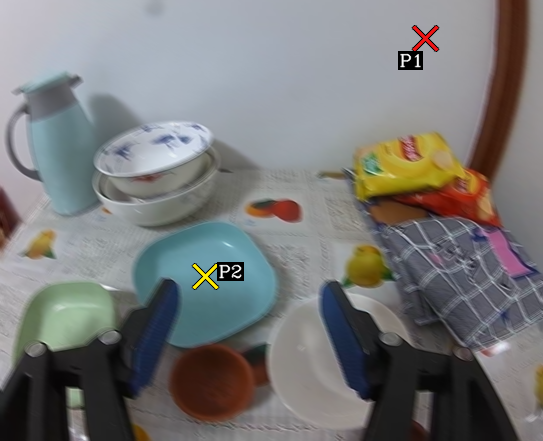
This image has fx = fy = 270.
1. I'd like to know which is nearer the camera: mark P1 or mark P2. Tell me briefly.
Mark P2 is closer.
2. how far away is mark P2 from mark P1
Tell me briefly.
That's roughly 54.2 cm.
